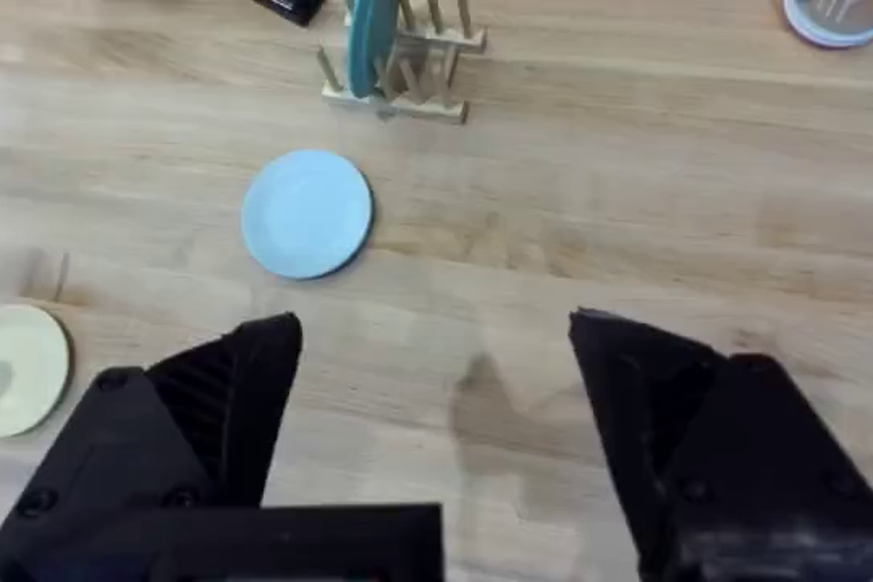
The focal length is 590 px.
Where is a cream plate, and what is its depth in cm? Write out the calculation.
Position in the image: (12, 369)
Opposite edges: (13, 304), (13, 435)
Size in the image = 435 - 304 = 131 px
Real size ≈ 11.7 cm
Depth = focal length * real size / size in the image = 590 * 11.7 / 131 = 52.7 cm
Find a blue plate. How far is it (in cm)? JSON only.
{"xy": [307, 212], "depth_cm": 50.5}
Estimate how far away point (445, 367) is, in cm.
46.3
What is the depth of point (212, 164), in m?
0.536
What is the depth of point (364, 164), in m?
0.511
